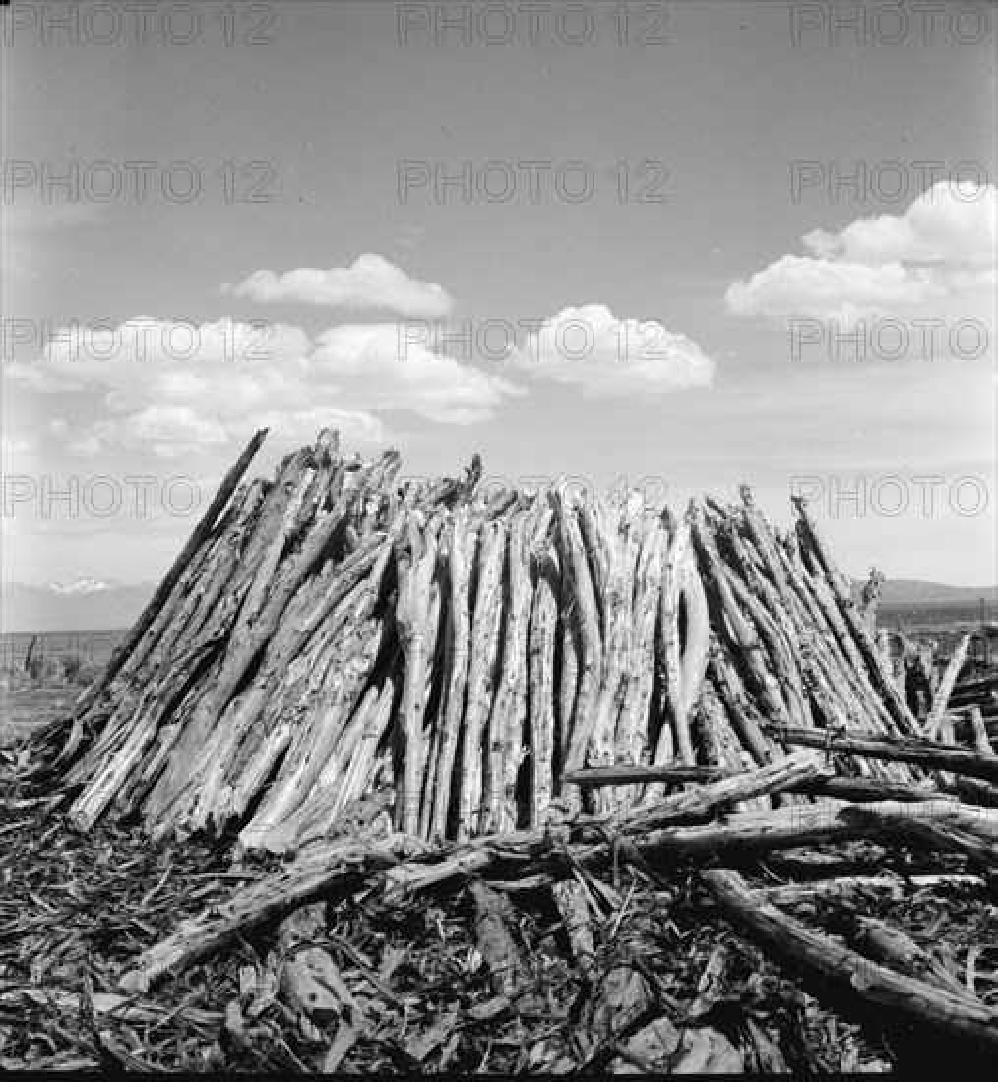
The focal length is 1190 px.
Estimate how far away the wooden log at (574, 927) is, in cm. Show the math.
Opposite edges: (561, 881), (593, 975)
Actual size ≈ 38.4 cm
Size in the image = √((593 − 561)² + (975 − 881)²) = 99 px
Distance from the camera = focal length × actual size / size in the image = 1190 × 38.4 / 99 = 461.6 cm
